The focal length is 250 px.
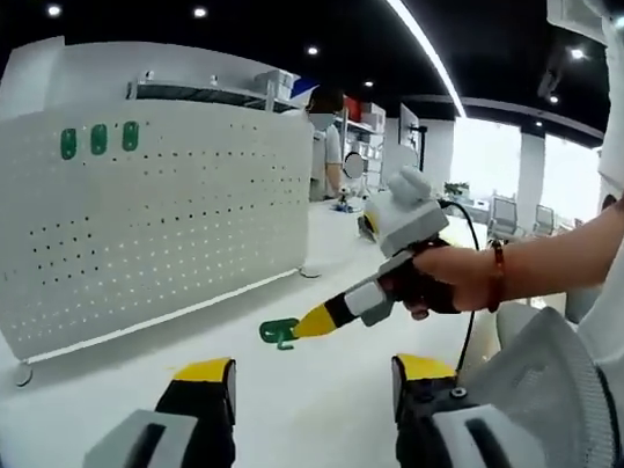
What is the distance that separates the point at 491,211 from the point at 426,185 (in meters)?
3.72

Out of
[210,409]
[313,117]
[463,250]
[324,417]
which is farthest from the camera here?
[313,117]

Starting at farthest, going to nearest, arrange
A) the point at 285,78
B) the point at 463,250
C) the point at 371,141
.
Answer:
the point at 371,141 > the point at 285,78 > the point at 463,250

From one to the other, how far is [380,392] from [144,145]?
47.8 centimetres

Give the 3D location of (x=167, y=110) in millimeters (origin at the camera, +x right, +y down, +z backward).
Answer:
(-222, -194, -295)

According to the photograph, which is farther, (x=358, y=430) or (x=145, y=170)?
(x=145, y=170)

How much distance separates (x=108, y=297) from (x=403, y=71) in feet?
15.65

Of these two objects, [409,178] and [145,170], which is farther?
[145,170]

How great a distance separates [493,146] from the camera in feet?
13.32

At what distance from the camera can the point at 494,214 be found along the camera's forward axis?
2845mm

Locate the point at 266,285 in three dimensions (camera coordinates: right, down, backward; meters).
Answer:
(-0.101, 0.114, -0.531)

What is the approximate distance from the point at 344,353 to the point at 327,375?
0.05 m

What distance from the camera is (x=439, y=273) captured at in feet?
0.64

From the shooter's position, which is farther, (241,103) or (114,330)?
(241,103)

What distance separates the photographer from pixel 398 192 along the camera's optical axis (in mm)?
209

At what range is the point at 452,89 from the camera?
9.868 ft

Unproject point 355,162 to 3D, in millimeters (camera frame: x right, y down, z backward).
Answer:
(453, -736, -2426)

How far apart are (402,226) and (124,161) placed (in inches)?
14.53

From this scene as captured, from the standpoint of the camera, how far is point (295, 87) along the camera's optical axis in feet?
11.26

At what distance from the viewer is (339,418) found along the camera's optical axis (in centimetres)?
22.0

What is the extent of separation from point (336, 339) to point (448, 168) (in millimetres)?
5708

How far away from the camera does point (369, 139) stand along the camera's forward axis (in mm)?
4594

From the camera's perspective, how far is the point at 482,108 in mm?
3822
